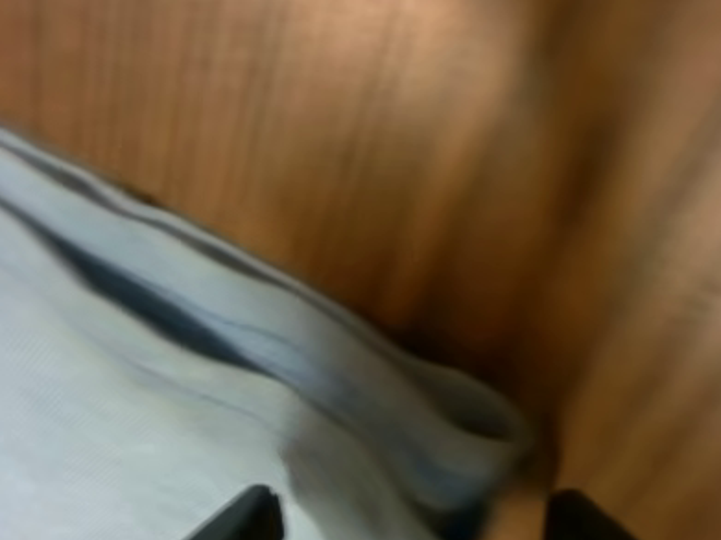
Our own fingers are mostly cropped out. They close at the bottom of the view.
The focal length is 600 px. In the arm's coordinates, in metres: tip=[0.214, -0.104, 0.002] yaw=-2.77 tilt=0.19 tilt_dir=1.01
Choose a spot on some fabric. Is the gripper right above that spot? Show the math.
Fabric: pixel (91, 375)
Where the gripper would land: (417, 483)
Offset right in the picture ≈ -0.060 m
Offset up in the picture ≈ 0.012 m
Picture right, in the arm's axes = (cos(yaw), sin(yaw)) = (cos(-2.77), sin(-2.77)) = (-0.932, -0.363)
Picture up, in the arm's axes = (-sin(yaw), cos(yaw)) = (0.363, -0.932)
Move = offset right * picture right + offset up * picture up = -0.060 * (-0.932, -0.363) + 0.012 * (0.363, -0.932) = (0.060, 0.011) m
Goal = tip + move = (0.214, -0.104) + (0.060, 0.011) = (0.274, -0.093) m
Distance to move = sqrt(0.060^2 + 0.011^2) = 0.061 m
Lined up (within 0.02 m)? 0.061 >= 0.02, so no
